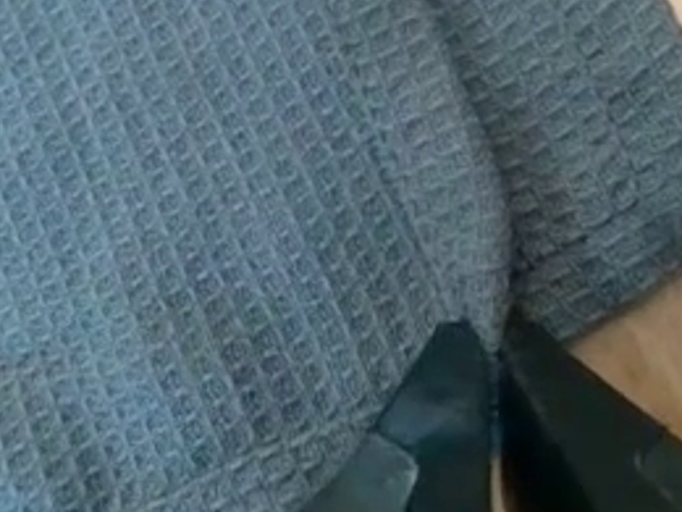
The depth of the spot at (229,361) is 12.2 cm.
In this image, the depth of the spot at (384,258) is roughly 11.7 cm.
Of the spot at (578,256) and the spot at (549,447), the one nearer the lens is the spot at (549,447).
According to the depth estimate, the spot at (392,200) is 11.8 cm from the camera.
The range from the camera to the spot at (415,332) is 11.5 cm.
